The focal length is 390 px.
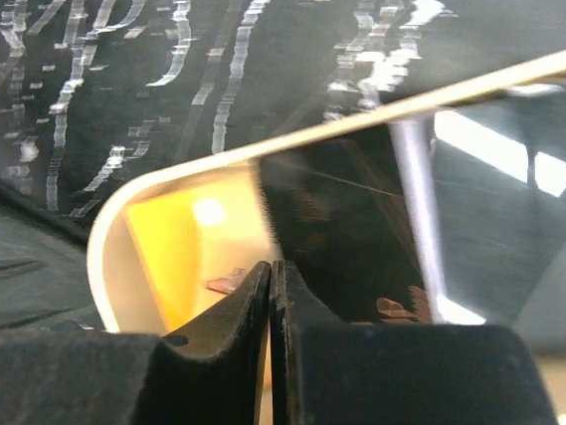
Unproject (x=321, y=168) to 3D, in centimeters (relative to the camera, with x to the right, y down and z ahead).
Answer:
(1.4, -1.5, 13.7)

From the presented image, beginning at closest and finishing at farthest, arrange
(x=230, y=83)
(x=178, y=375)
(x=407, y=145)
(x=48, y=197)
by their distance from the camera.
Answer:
(x=178, y=375), (x=407, y=145), (x=230, y=83), (x=48, y=197)

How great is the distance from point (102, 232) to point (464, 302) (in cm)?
13.0

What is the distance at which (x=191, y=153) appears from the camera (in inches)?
6.47

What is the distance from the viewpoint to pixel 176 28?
0.154 meters

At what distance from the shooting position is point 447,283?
5.40 inches

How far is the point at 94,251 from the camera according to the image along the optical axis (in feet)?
0.449

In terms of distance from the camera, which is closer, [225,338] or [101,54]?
[225,338]

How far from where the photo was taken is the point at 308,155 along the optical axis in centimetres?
13.8

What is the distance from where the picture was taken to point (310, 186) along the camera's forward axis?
0.456 feet

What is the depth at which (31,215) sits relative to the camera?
14.4 centimetres

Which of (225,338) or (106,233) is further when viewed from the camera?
(106,233)

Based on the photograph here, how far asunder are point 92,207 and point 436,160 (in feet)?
0.489

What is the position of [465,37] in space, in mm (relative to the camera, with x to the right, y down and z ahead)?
(62, -60, 132)

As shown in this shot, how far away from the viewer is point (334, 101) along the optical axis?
0.147 metres

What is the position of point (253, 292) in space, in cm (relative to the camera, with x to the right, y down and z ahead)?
(-0.8, 2.2, 11.0)

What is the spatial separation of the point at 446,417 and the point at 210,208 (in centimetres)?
13.3

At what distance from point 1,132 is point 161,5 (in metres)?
0.098

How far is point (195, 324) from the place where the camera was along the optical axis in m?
0.086

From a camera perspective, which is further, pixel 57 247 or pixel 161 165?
pixel 161 165

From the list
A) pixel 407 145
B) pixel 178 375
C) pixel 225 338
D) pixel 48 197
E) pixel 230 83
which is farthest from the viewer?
pixel 48 197

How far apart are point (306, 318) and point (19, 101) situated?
0.555 feet

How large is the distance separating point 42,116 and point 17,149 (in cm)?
2.2
